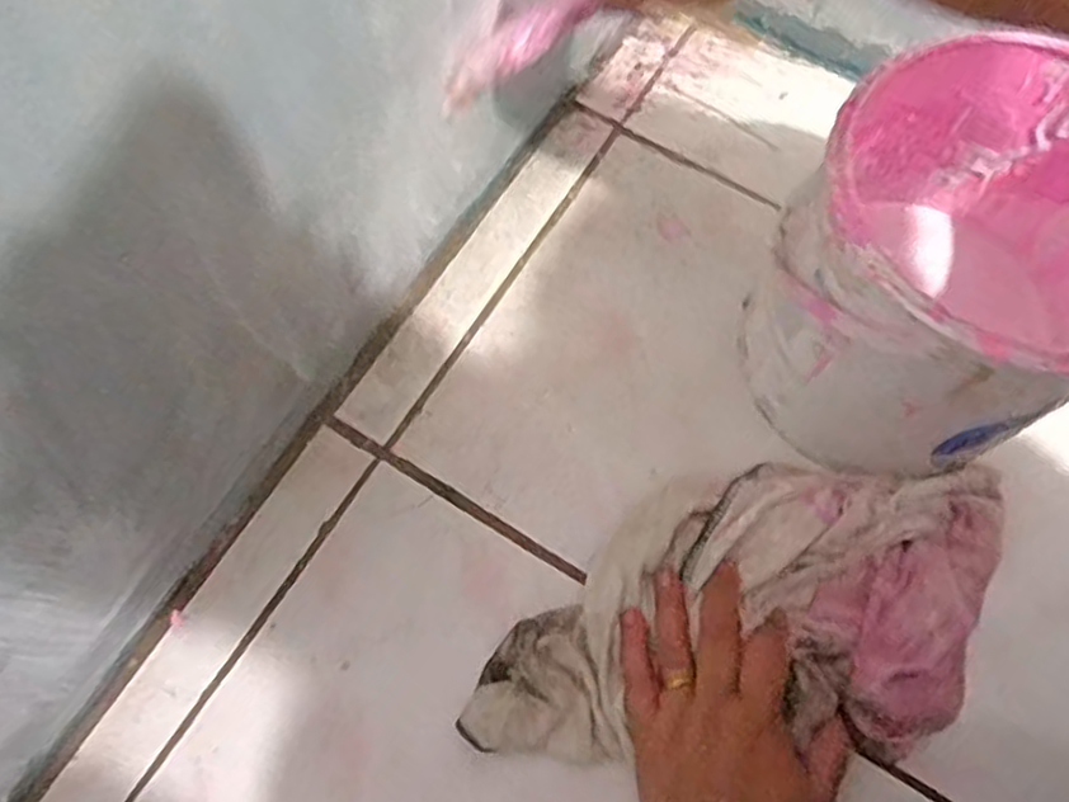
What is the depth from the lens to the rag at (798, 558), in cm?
47.0
